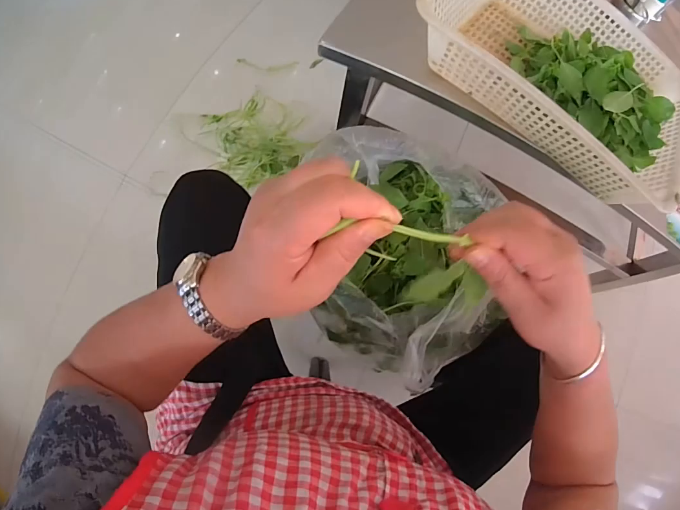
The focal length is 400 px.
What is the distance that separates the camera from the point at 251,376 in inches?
18.27

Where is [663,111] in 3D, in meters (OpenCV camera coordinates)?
(0.449, -0.201, 0.392)

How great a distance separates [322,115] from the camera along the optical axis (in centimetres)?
108.8

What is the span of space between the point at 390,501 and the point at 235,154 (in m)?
0.895

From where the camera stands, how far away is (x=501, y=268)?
0.232 meters

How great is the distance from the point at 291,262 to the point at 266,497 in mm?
142

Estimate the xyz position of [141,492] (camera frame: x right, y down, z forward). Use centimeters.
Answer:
(-10.9, 12.7, 16.6)

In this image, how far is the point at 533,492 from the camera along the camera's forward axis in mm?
323

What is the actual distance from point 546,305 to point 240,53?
1.189 m

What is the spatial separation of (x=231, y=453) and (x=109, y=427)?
0.087m

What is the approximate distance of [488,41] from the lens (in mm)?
485

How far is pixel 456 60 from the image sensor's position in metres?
0.398

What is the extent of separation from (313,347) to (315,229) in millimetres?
735

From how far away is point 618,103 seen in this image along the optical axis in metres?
0.402

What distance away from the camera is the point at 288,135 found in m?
1.025

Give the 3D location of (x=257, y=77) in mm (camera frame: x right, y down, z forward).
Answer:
(-249, -521, 1077)

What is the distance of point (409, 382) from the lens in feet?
1.642
